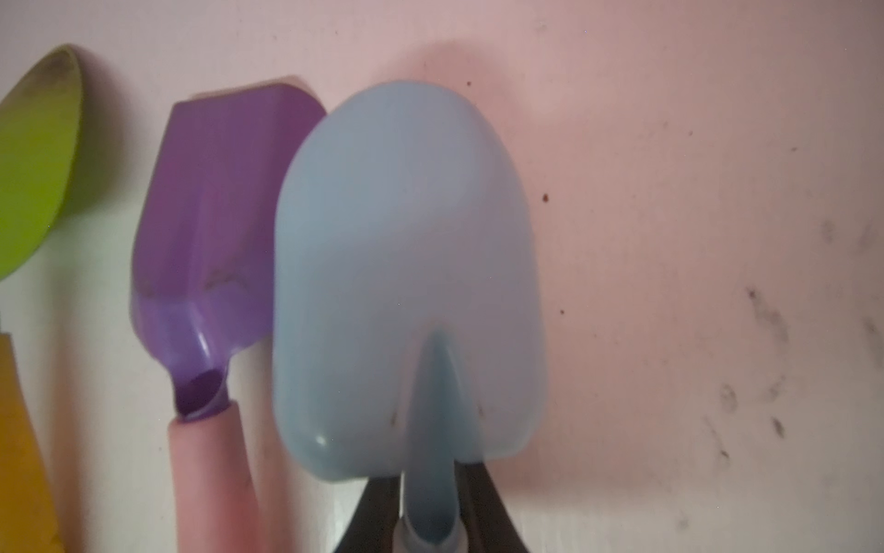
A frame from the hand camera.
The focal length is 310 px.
Input: Q: in the gripper's own frame, how should the end effector translate to align with the pink handle at (x=216, y=500)?
Output: 5.9 cm to the left / 0.3 cm down
